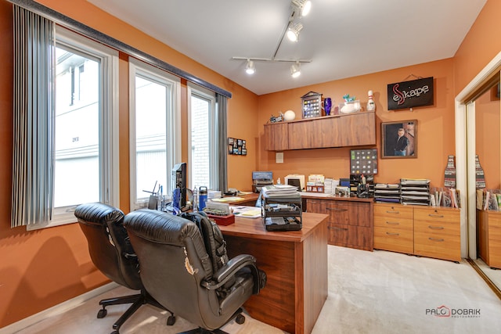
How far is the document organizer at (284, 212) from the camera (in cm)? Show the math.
Endpoints: (262, 212), (302, 212)
Actual size ≈ 31.1 cm
Apparent size = 302 − 262 = 40 px
Focal length ≈ 220 px
Depth = focal length × actual size / apparent size = 220 × 31.1 / 40 = 171.1 cm
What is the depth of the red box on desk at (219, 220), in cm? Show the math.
Endpoints: (208, 216), (235, 216)
Actual size ≈ 22.0 cm
Apparent size = 235 − 208 = 27 px
Depth = focal length × actual size / apparent size = 220 × 22.0 / 27 = 179.3 cm
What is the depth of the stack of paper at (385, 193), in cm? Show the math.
Endpoints: (374, 193), (400, 193)
Actual size ≈ 40.5 cm
Apparent size = 400 − 374 = 26 px
Depth = focal length × actual size / apparent size = 220 × 40.5 / 26 = 342.7 cm
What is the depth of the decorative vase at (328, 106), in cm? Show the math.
Endpoints: (327, 97), (327, 115)
Actual size ≈ 33.9 cm
Apparent size = 115 − 97 = 18 px
Depth = focal length × actual size / apparent size = 220 × 33.9 / 18 = 414.3 cm
